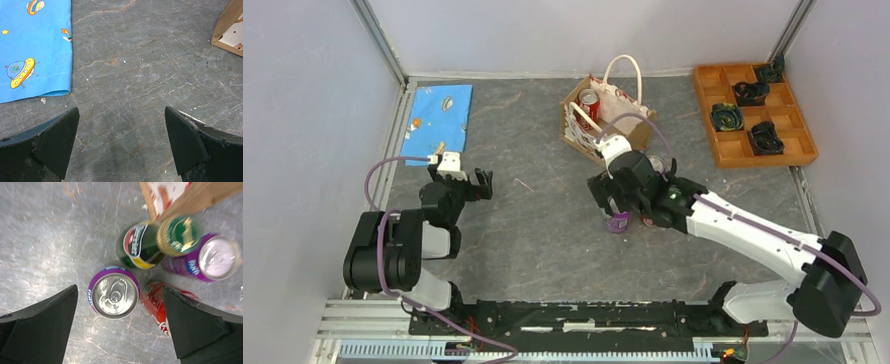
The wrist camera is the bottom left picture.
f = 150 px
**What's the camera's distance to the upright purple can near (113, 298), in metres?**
The depth is 0.160 m.

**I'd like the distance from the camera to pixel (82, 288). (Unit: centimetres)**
I'd say 27.6 cm.

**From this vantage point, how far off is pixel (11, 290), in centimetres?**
It's 26.2 cm away.

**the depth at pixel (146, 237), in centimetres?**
Maybe 13.5 cm.

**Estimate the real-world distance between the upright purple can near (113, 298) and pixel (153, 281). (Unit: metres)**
roughly 0.144 m

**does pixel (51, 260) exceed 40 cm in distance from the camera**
Nope

